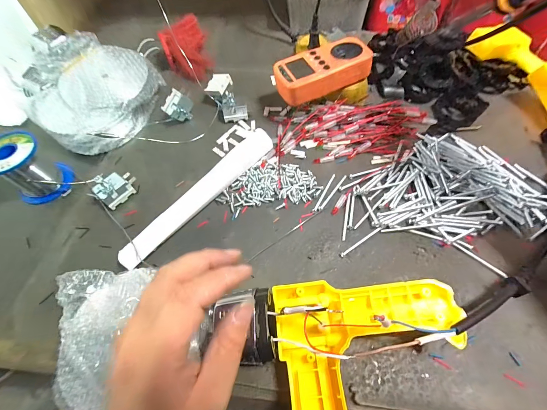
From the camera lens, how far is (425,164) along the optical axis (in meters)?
0.332

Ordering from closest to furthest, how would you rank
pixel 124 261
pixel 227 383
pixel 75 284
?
pixel 227 383 → pixel 75 284 → pixel 124 261

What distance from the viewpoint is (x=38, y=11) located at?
52.0 cm

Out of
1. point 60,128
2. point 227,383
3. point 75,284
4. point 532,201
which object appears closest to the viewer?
point 227,383

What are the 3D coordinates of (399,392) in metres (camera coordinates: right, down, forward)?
(0.105, 0.156, 0.220)

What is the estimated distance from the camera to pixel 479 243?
28.1 cm

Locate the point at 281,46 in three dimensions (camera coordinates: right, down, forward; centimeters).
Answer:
(1.5, -30.4, 51.0)

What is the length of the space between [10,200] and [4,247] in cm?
8.0

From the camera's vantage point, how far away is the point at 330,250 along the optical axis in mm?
286

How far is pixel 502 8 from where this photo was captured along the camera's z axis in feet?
0.787

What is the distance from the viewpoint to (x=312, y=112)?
1.261 feet

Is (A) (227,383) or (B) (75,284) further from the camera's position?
(B) (75,284)

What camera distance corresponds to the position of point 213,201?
1.066 feet

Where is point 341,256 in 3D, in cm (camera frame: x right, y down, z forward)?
(7.3, 5.5, 28.3)

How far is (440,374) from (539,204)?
0.720ft

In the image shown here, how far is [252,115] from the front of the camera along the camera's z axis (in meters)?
0.405

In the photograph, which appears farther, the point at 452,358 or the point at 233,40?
the point at 233,40

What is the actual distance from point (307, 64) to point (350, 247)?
0.251 metres

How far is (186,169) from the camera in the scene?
1.181 feet

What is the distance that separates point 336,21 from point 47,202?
570 millimetres

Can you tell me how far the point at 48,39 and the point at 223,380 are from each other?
523 mm

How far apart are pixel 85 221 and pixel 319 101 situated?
357mm

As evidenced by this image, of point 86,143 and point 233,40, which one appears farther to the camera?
point 233,40
